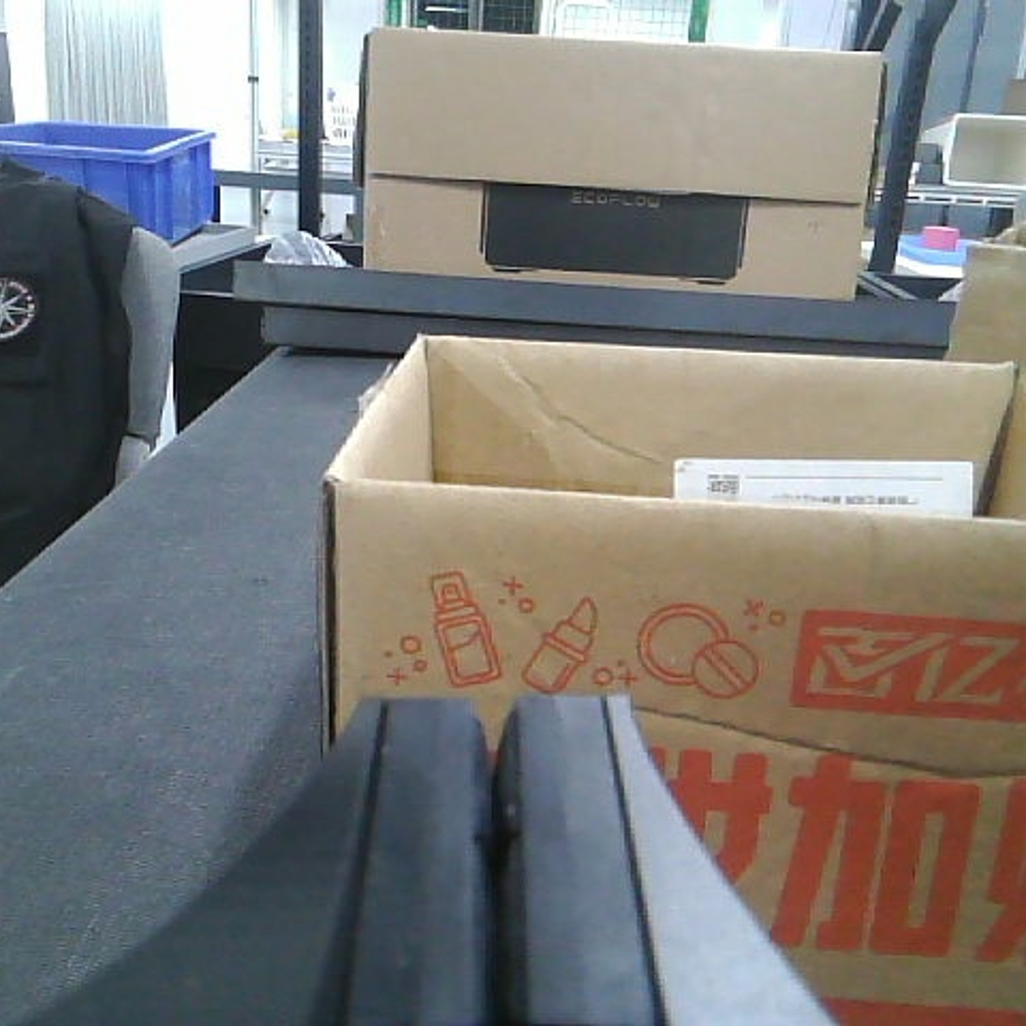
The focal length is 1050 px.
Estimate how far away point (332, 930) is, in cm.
6.8
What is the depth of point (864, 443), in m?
0.38
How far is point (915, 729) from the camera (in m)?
0.23
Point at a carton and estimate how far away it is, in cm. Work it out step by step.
Pixel: (653, 165)
Edge pixels: (358, 148), (871, 177)
Span in pixels = √((871 - 358)² + (177 - 148)²) = 514 px
True span ≈ 48.7 cm
Distance = focal length · true span / span in pixels = 1050 · 48.7 / 514 = 99.5 cm
